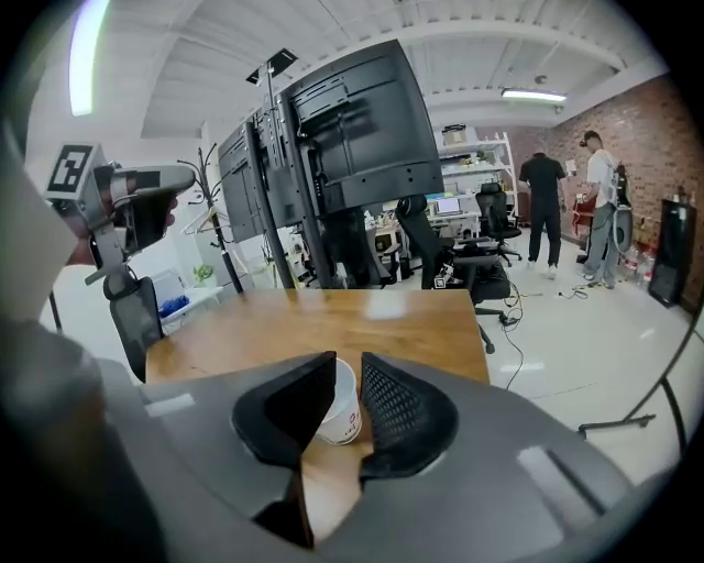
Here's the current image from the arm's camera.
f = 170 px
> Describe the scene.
A gripper with two black fingers is around a white cup at a wooden table in a bright office or workshop. Large black screens on stands rise behind the table, with office chairs and shelves beyond. Two people stand at the right near a brick wall.
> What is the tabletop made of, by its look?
Brown, glossy wood.
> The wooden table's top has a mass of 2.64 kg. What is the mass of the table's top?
The table's top has a mass of 2.64 kg.
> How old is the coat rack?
I can't tell the coat rack's age from a photo.
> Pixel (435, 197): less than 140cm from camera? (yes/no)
no
